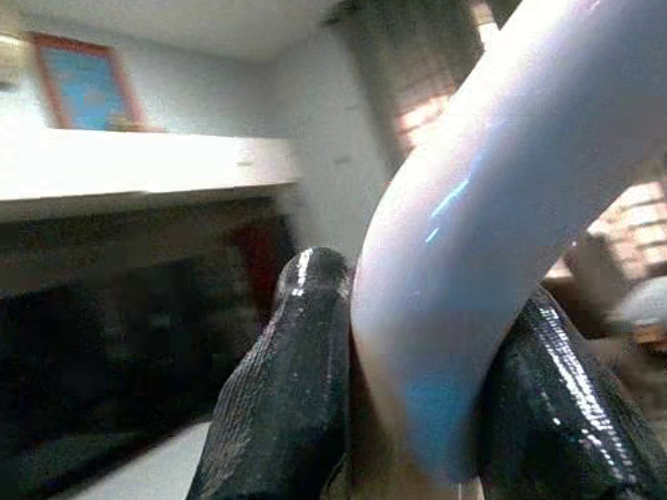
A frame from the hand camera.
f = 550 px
Prompt: depth from camera for the spot at pixel <467, 175>
Response: 6.1 cm

Prompt: How far away does the spot at pixel <514, 217> sit from the point where this was shot?
Response: 6.1 cm

Prompt: distance from camera to the spot at pixel <514, 19>?
Response: 6.5 cm

Prompt: What's the depth of the spot at pixel <457, 120> in this frame?
Response: 6.4 cm

Prompt: Depth estimate for the spot at pixel <476, 463>, please.
Response: 7.2 cm

Prompt: How far does the camera sit from the spot at pixel <440, 407>?
Response: 6.8 cm

Prompt: Give the depth of the spot at pixel <293, 297> relative to the camera.
Response: 6.9 cm

